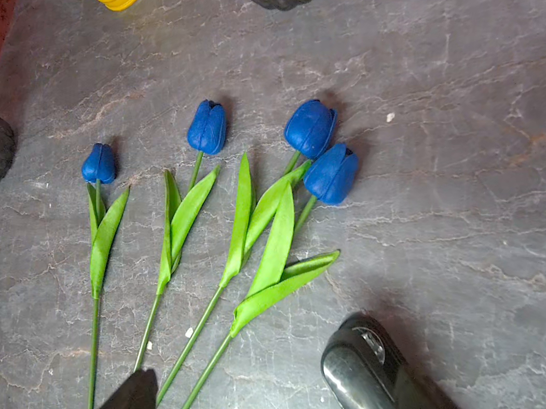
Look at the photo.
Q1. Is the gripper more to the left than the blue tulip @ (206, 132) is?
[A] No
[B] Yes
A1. A

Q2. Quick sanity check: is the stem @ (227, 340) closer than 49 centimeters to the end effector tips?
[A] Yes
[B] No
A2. A

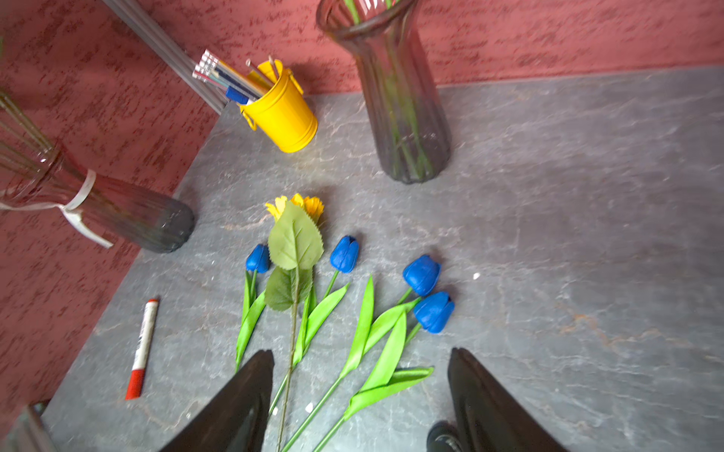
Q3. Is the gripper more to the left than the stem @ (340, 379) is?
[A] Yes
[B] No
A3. B

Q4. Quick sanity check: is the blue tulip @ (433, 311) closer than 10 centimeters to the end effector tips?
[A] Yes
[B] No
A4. B

